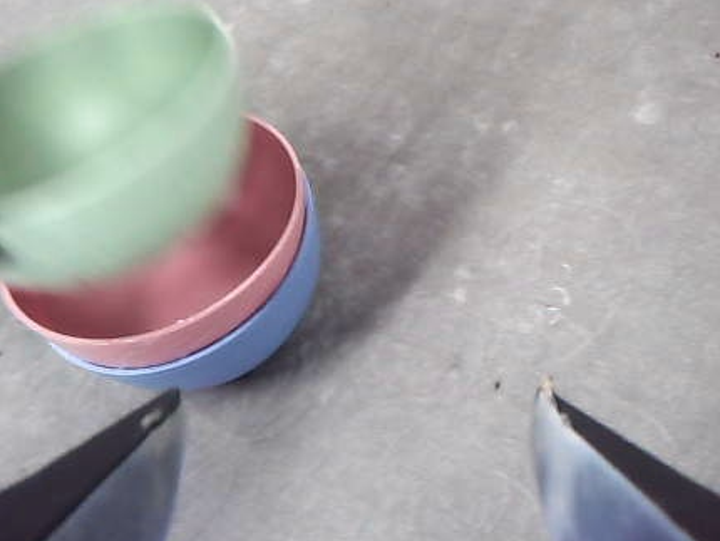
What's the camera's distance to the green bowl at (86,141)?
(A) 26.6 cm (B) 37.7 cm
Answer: B
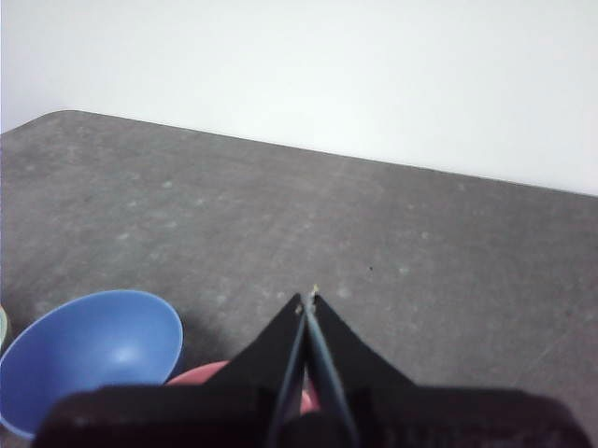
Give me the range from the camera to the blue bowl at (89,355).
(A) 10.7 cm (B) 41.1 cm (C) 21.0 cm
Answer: B
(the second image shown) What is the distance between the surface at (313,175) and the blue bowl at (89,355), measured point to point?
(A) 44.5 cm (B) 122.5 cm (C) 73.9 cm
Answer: A
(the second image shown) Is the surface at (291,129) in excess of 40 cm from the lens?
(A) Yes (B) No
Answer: A
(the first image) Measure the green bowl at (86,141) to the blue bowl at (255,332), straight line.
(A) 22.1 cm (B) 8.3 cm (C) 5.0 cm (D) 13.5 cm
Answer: D
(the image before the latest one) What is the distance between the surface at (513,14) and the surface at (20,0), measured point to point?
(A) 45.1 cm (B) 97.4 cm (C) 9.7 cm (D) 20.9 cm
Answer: A
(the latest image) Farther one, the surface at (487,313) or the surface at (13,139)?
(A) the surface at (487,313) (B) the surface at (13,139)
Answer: B
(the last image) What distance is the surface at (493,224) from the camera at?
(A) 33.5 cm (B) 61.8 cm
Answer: B
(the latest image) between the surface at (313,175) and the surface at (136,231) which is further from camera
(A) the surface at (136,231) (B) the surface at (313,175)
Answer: B
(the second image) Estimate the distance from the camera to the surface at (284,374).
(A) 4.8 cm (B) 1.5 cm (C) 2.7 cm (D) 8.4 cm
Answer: D
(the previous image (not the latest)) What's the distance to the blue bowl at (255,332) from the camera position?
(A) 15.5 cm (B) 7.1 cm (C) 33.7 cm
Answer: C
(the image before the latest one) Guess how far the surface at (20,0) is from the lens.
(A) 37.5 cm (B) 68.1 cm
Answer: B
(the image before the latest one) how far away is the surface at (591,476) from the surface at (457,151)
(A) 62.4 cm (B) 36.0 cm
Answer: B
